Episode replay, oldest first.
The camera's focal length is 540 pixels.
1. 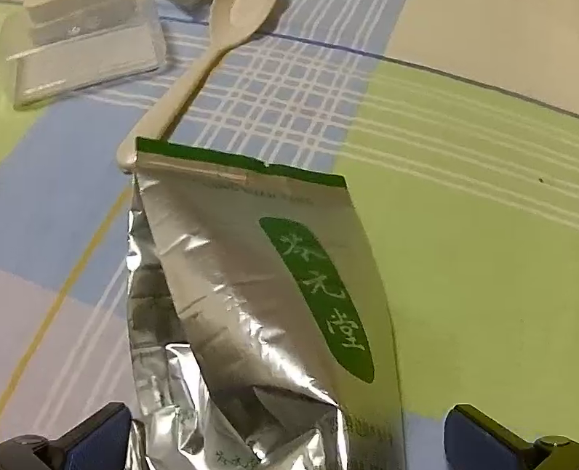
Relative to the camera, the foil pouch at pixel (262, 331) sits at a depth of 113 mm.
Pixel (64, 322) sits 180 mm from the camera.
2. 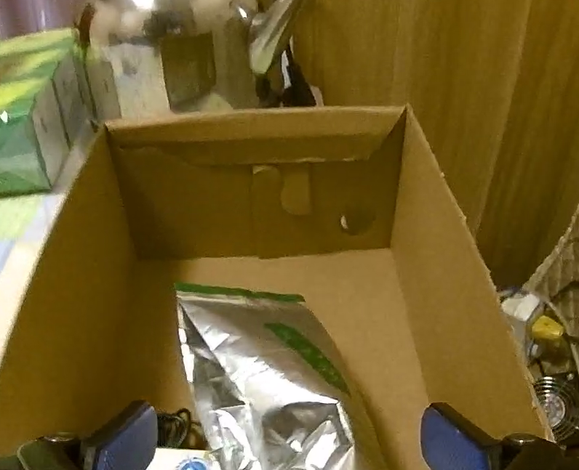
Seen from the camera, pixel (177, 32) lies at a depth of 484 mm.
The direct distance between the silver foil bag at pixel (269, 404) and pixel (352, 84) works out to 535 mm.
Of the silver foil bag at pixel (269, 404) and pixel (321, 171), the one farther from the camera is pixel (321, 171).
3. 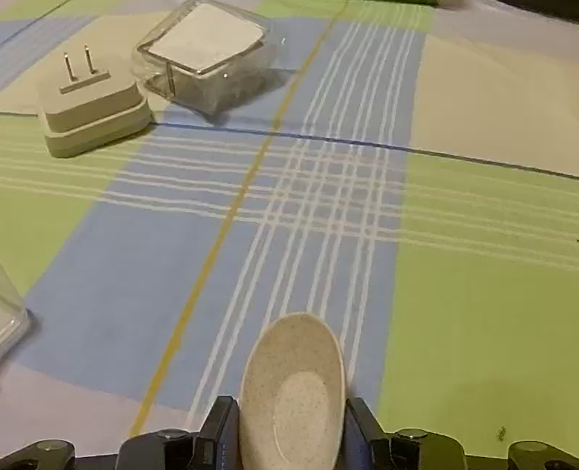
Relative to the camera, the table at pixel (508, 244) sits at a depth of 228 mm.
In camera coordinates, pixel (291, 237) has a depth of 231 mm.
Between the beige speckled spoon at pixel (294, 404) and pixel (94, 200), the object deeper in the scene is pixel (94, 200).
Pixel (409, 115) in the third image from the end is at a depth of 238 mm.
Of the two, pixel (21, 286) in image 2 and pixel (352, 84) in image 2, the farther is pixel (352, 84) in image 2.
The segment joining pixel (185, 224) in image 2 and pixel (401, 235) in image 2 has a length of 160 mm.
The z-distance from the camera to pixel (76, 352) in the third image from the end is 173 mm.
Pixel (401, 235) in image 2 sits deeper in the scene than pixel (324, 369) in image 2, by 167 mm.
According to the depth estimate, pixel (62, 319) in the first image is 181 mm from the camera.
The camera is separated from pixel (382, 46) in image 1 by 268 mm.
